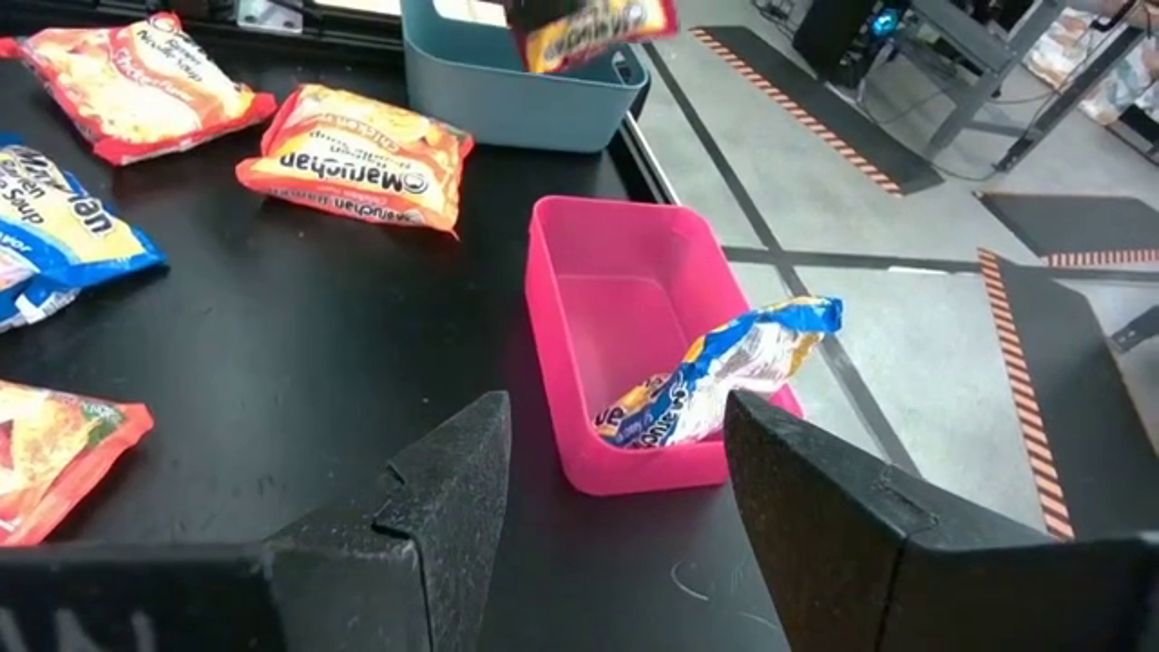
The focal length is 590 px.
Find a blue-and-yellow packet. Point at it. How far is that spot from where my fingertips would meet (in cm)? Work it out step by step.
Where the fingertips would meet: pixel (634, 422), depth ≈ 10.9 cm
Blue-and-yellow packet: pixel (714, 370), depth ≈ 25.3 cm
Forward = object depth - fingertip depth = 25.3 - 10.9 = 14.4 cm
Right of the fingertips ≈ 4.8 cm
Down from the fingertips ≈ 0.2 cm
Total distance = √(forward² + right² + down²) = √(14.4² + 4.8² + 0.2²) = 15.2 cm
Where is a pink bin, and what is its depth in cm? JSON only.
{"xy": [623, 335], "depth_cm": 41.1}
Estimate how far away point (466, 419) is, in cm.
9.1
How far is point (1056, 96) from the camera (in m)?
2.931
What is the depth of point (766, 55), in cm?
331.1
